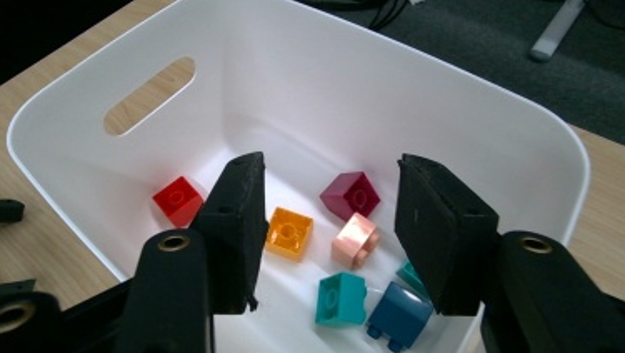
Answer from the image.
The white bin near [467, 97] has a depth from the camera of 8 inches.
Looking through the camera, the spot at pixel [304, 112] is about 12 inches away.
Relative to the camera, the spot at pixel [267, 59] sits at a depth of 11 inches.
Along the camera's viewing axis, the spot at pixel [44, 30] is 25 inches out.
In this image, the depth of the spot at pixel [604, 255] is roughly 11 inches.
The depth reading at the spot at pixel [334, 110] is 11 inches.
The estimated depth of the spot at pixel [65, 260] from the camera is 12 inches.
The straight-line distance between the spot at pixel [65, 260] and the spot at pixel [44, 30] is 22 inches.
